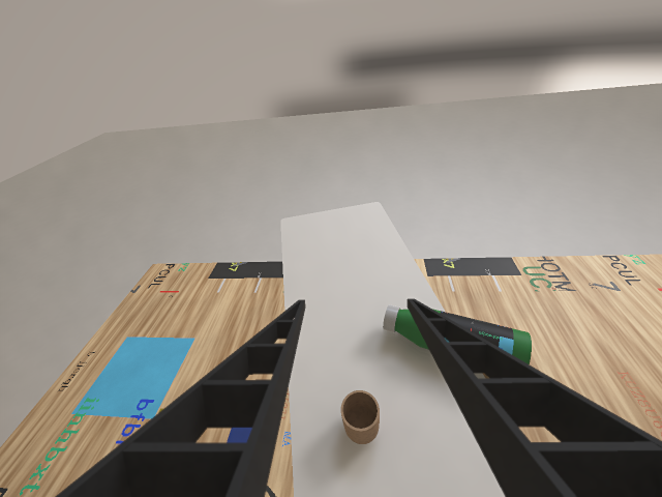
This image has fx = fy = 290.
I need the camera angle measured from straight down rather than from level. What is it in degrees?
52°.
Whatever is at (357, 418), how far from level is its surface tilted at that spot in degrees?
0°.
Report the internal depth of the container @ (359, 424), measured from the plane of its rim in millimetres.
28 mm.
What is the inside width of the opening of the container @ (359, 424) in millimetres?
30 mm.
